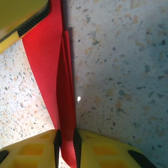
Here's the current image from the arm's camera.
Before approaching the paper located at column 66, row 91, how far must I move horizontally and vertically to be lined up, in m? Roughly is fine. Slide 0.00 m to the left and 0.03 m up.
